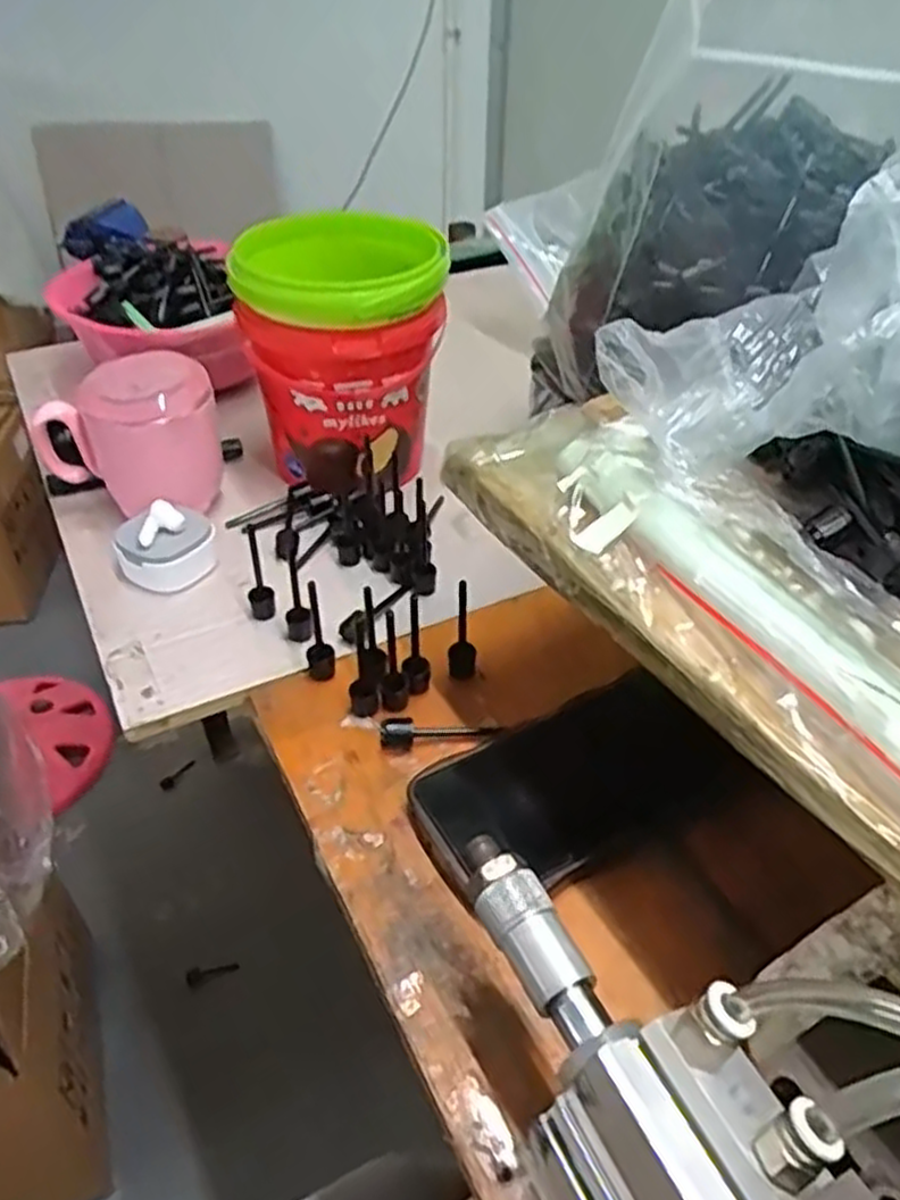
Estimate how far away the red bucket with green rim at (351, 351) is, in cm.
56.9
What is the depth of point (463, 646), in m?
0.44
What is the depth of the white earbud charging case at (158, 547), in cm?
51.4
